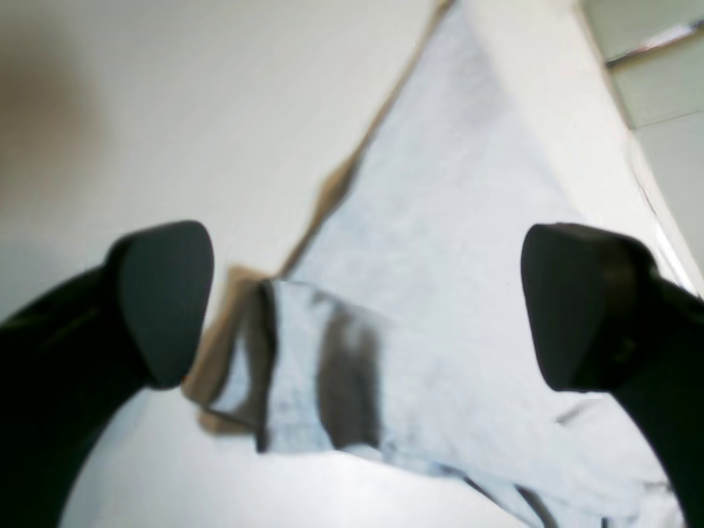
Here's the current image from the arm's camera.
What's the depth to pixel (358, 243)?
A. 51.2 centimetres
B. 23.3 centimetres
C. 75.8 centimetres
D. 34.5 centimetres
B.
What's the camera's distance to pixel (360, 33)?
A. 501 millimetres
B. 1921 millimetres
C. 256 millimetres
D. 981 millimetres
C.
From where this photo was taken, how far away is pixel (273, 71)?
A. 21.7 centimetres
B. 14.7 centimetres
A.
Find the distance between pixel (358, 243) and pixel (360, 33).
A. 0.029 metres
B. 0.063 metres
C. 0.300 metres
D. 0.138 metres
D.
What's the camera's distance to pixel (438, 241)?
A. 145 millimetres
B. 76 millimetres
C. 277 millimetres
C.
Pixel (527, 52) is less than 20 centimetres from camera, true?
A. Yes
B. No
B.
